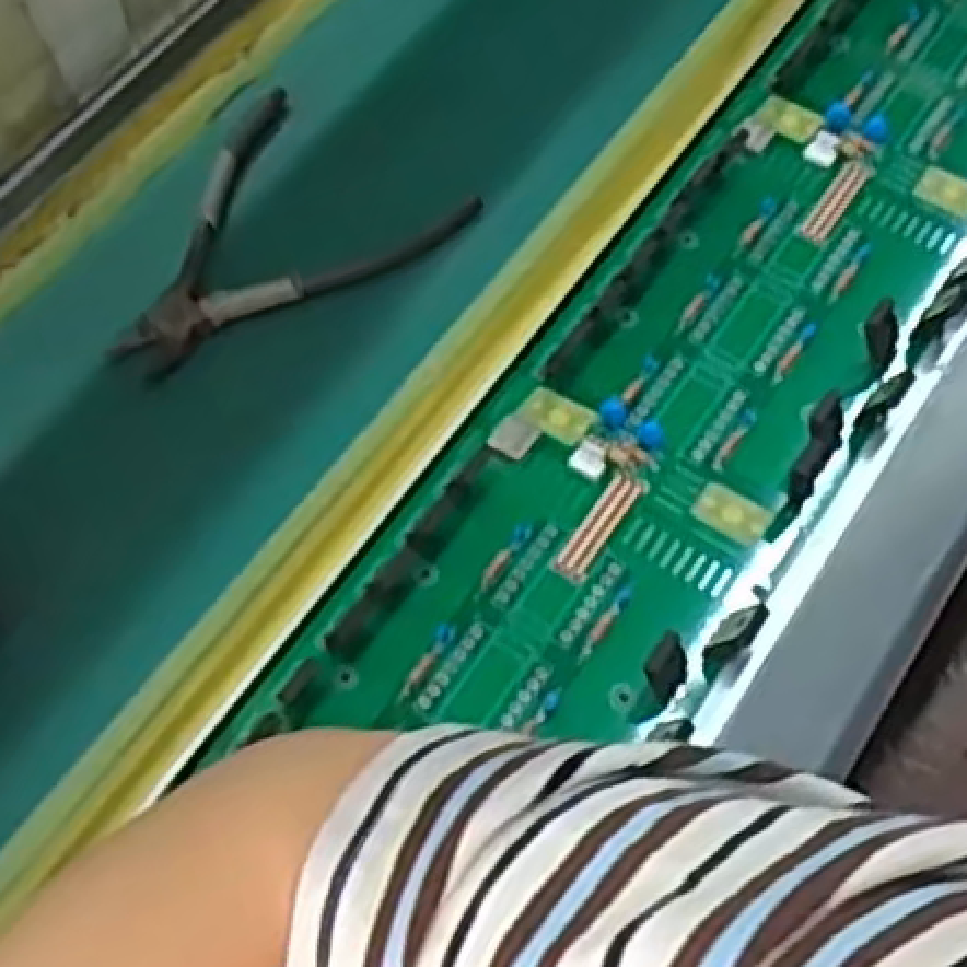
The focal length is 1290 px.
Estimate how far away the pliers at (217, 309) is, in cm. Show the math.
Edge pixels: (274, 89), (121, 360)
True size across the view ≈ 12.3 cm
Size in pixels = √((274 − 121)² + (360 − 89)²) = 311 px
Distance from the camera = focal length × true size / size in pixels = 1290 × 12.3 / 311 = 51.0 cm
